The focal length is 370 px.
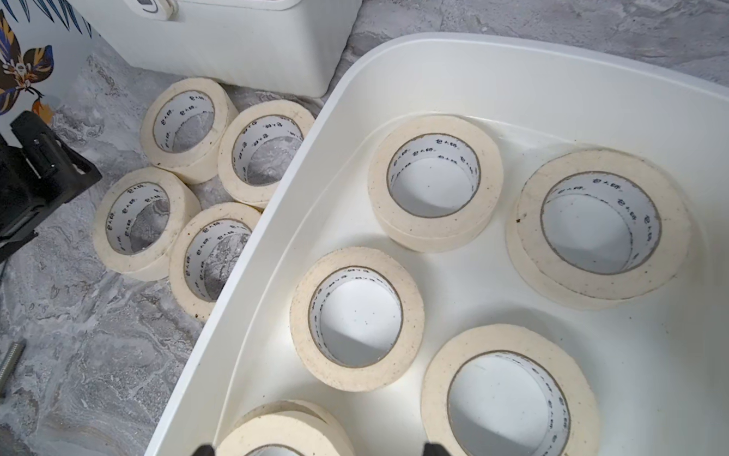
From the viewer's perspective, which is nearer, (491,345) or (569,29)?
(491,345)

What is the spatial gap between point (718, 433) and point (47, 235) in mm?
646

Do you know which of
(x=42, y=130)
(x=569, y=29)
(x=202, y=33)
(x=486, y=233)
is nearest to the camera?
(x=42, y=130)

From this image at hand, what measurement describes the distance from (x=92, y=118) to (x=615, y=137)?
23.96 inches

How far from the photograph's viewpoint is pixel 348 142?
37.0cm

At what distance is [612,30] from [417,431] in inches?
16.91

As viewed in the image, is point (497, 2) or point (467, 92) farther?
point (497, 2)

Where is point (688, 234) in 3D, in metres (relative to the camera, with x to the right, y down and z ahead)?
(0.236, 0.007, 0.300)

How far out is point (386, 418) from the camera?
1.005ft

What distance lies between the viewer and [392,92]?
37.1 cm

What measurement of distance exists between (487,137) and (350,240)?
0.15 metres

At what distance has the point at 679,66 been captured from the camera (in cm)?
40.9

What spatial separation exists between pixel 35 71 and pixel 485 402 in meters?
0.76

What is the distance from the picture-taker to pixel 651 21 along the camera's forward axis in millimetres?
433

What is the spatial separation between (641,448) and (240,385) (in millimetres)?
314

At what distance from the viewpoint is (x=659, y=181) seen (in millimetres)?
318

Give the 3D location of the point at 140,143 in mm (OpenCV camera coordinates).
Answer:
(-279, -98, 434)

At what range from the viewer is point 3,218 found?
233 millimetres

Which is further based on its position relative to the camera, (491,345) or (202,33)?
(202,33)

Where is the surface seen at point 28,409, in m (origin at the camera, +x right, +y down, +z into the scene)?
(-0.373, 0.188, 0.351)

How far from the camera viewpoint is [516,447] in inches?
11.48

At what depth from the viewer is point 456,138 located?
14.19 inches

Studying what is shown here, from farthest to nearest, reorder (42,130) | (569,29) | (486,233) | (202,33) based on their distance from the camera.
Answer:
(569,29) > (202,33) > (486,233) > (42,130)
